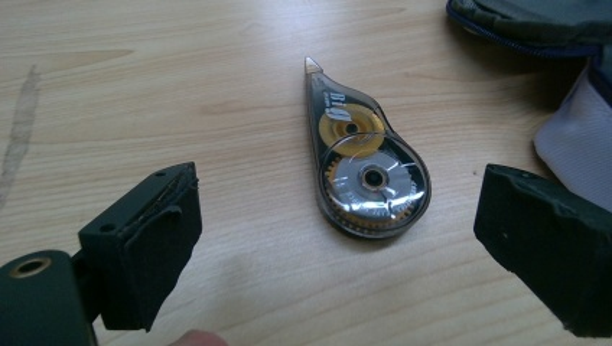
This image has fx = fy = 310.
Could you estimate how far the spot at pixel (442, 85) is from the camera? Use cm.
18.2 cm.
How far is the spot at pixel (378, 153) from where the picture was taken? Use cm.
14.3 cm.
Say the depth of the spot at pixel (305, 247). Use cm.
13.4 cm.
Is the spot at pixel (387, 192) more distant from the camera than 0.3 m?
No.
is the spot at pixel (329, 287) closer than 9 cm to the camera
No.
